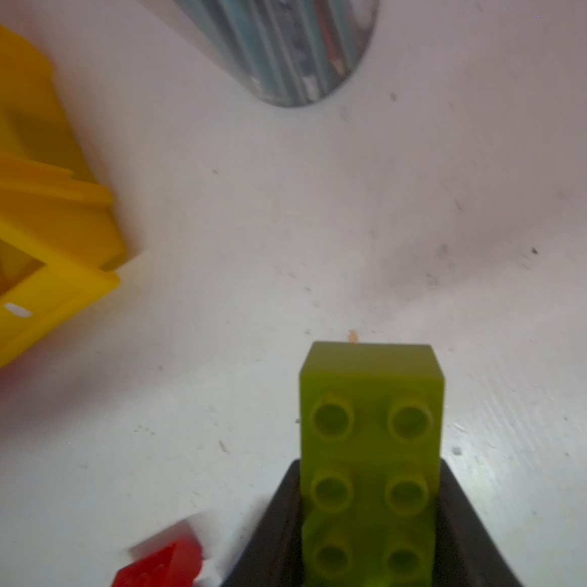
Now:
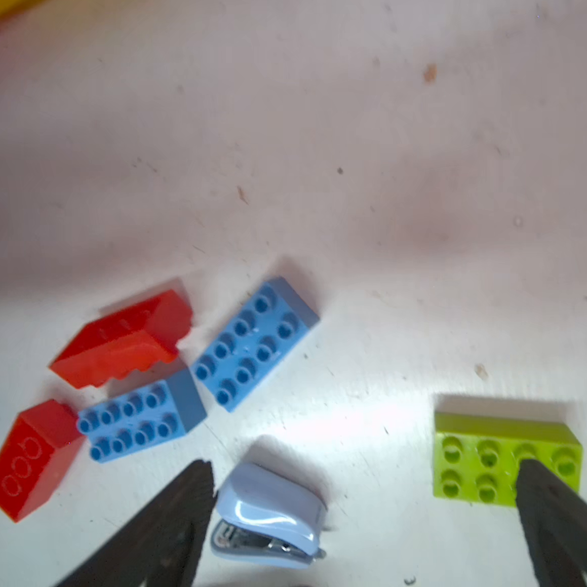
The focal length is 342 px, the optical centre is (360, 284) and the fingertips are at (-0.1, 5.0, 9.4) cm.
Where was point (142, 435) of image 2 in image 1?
out of view
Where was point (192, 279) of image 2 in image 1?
[196, 520]
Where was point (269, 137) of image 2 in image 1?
[236, 399]
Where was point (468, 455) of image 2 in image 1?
out of view
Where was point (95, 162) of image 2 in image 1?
[106, 430]
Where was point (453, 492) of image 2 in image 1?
out of view
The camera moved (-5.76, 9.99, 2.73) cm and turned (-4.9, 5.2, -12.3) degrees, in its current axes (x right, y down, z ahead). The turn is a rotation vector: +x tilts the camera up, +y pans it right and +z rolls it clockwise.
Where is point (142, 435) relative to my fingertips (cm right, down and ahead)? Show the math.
In image 1: out of view, so can't triangulate
Depth ≈ 19.0 cm
Right of the camera ≈ -12.1 cm
Down from the camera ≈ 7.8 cm
Offset = (right, down, depth) - fingertips = (-12.1, 7.8, 19.0) - (-0.1, 5.0, 9.4) = (-12.0, 2.8, 9.6) cm
Would the fingertips close on that exact spot? no
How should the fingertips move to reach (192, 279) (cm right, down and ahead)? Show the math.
In image 1: (196, 520)
Lens distortion: small, but non-square pixels can throw off triangulation
Depth ≈ 19.5 cm
Right of the camera = (x - centre x) × depth / focal length = (192 - 360) × 19.5 / 342 = -9.6 cm
Down from the camera = (y - centre y) × depth / focal length = (279 - 284) × 19.5 / 342 = -0.3 cm
Offset = (right, down, depth) - fingertips = (-9.6, -0.3, 19.5) - (-0.1, 5.0, 9.4) = (-9.5, -5.3, 10.1) cm
Would the fingertips close on that exact spot? no
